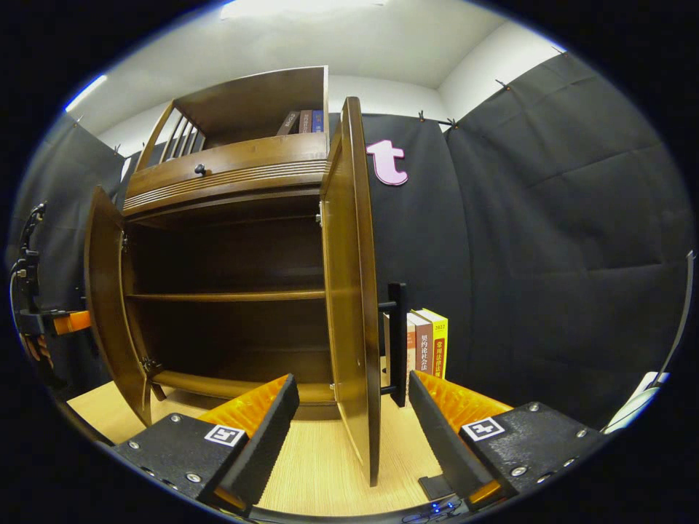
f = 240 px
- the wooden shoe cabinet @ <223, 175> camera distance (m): 0.450
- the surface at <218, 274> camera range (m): 0.766
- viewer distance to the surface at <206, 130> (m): 0.792
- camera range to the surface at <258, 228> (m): 0.776
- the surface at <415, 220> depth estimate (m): 1.067
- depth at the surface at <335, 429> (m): 0.449
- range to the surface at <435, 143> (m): 1.109
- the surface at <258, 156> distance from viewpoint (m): 0.461
